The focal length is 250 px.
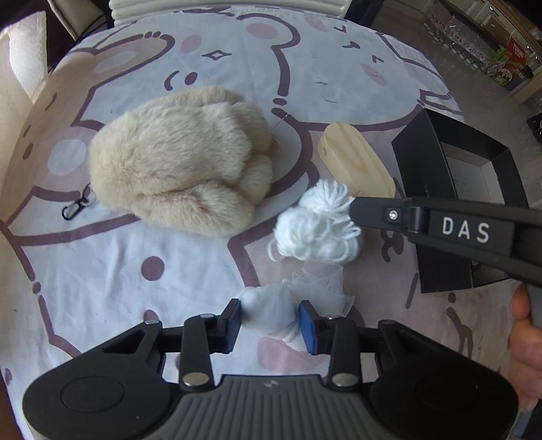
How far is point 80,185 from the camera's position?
0.196 meters

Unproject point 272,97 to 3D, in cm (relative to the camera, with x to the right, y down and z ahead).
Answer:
(0.3, -16.4, 24.2)

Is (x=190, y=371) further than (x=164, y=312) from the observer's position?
No

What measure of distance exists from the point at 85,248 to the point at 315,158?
23.3 cm

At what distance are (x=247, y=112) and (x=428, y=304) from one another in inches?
9.68

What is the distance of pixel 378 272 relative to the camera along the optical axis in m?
0.217

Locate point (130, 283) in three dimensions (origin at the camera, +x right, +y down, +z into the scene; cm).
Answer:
(-11.6, 3.0, 18.7)

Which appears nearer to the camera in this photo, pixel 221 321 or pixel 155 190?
pixel 221 321

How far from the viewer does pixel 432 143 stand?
0.615 feet

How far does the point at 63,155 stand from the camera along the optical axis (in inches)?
7.83

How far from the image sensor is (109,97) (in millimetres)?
219

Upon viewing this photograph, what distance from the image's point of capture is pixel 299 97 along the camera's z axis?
24.7cm

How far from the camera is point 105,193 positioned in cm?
15.3

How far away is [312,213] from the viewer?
16.5 centimetres

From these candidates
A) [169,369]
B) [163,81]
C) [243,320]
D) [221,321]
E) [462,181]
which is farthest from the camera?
[462,181]

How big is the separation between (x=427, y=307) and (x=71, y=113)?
0.471 m

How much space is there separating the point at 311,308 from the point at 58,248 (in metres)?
0.236

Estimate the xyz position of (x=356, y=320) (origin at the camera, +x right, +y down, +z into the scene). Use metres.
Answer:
(0.075, 0.063, 0.206)

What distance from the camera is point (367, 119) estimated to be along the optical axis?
0.256 metres

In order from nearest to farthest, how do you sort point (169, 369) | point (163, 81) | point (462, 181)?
point (169, 369), point (163, 81), point (462, 181)

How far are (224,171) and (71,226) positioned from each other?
0.164 metres

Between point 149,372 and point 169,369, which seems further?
point 169,369

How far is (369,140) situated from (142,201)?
0.769ft
